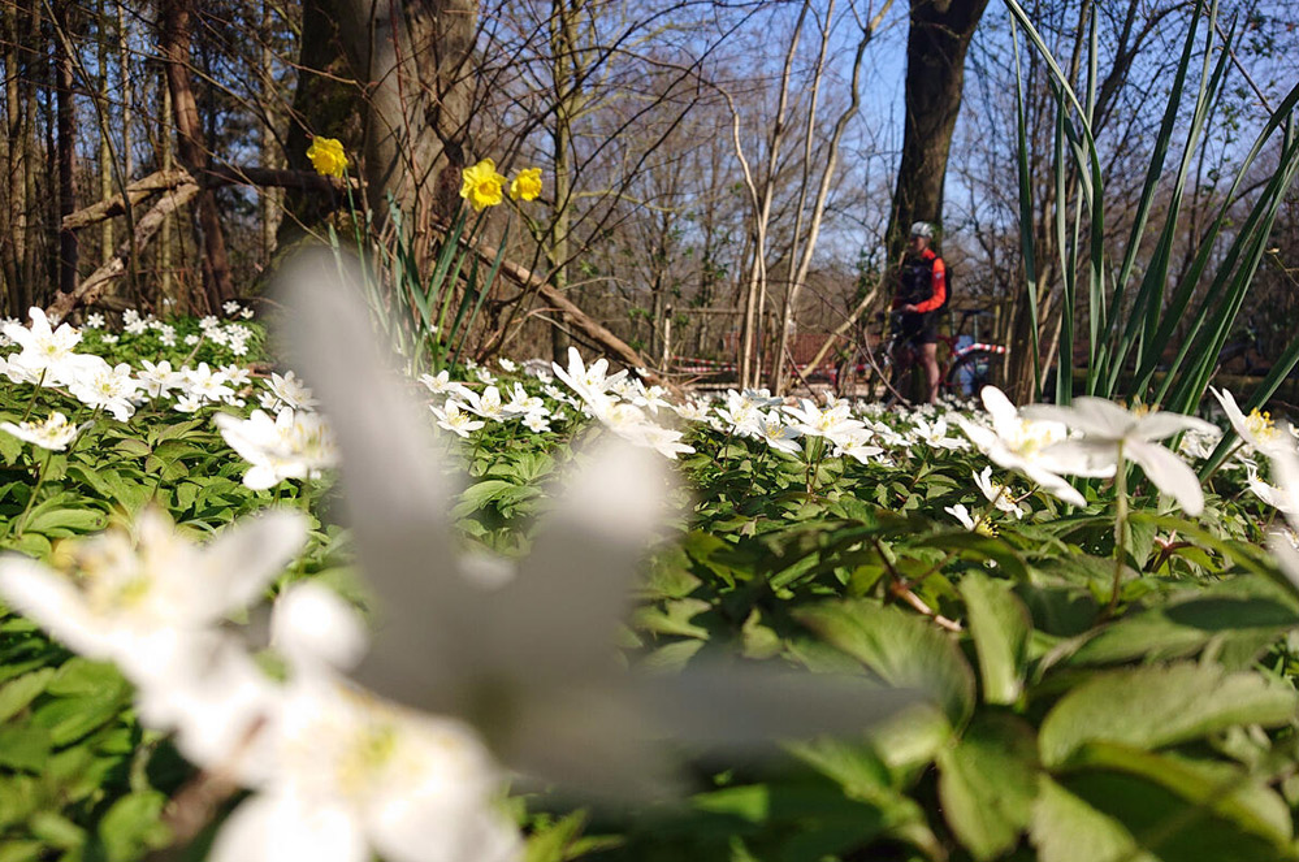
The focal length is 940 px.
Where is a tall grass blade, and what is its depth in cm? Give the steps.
Pixel: (1026, 213)
Opposite edges: (1013, 18), (1036, 398)
Size in the image = √((1036 − 1013)² + (398 − 18)²) = 381 px
Physical size ≈ 27.0 cm
Distance from the camera = focal length × physical size / size in the image = 940 × 27.0 / 381 = 66.6 cm
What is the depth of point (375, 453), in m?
0.290
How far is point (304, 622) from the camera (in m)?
0.304
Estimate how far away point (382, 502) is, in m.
0.290
